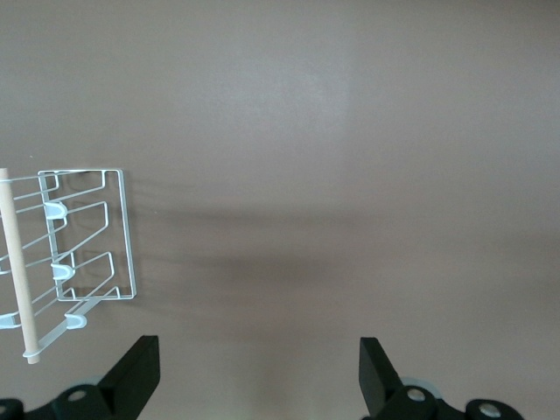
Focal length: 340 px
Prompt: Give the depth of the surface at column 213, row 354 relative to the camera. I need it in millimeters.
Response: 625 mm

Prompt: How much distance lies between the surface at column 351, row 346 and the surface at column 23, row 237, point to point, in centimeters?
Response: 60.7 cm

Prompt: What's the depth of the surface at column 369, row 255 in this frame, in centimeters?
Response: 59.2 cm

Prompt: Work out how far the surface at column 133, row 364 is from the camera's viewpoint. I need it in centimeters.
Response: 12.5 cm

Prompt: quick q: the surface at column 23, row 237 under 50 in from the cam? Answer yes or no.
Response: Yes

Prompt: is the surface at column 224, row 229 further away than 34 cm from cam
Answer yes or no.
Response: Yes

